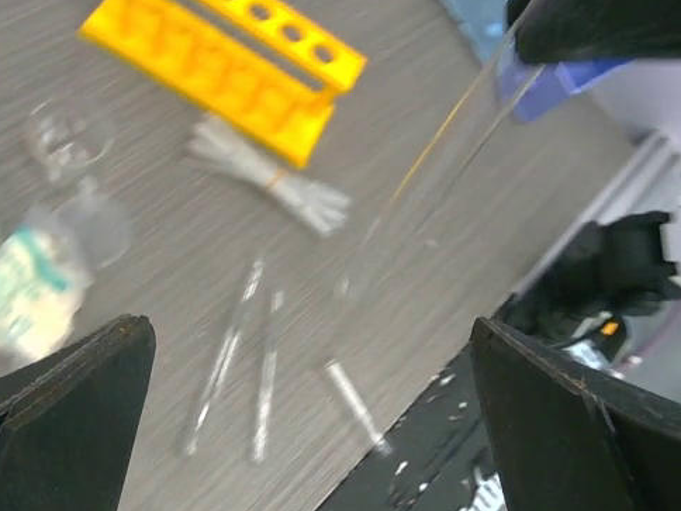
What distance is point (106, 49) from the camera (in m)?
0.496

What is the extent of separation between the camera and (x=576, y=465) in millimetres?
92

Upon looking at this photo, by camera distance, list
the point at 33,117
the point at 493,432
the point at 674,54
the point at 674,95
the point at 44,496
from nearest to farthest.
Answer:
the point at 44,496
the point at 493,432
the point at 674,54
the point at 33,117
the point at 674,95

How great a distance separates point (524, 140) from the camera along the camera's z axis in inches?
26.23

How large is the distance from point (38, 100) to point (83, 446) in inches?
17.64

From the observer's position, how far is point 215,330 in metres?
0.464

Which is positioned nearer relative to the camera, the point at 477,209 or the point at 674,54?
the point at 674,54

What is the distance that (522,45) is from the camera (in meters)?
0.179

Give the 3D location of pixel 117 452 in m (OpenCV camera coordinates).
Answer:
(-0.049, 0.044, 0.120)

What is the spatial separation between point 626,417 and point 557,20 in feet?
0.442

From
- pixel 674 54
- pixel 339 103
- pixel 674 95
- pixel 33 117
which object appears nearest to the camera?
pixel 674 54

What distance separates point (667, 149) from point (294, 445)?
2.119 ft

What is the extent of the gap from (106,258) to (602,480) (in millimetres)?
431

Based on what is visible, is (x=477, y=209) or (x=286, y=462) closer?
(x=286, y=462)

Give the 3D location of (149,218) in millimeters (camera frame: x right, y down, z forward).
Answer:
(-164, -31, 469)

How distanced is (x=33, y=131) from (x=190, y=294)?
0.189 metres

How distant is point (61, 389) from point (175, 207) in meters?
0.405

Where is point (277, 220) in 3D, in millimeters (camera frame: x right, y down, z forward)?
(-59, -33, 514)

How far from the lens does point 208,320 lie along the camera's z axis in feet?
1.523

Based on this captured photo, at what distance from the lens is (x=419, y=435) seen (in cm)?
50.8

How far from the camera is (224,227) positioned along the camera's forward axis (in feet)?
1.616

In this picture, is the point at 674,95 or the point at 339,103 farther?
the point at 674,95

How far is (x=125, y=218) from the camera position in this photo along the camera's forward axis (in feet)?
1.513
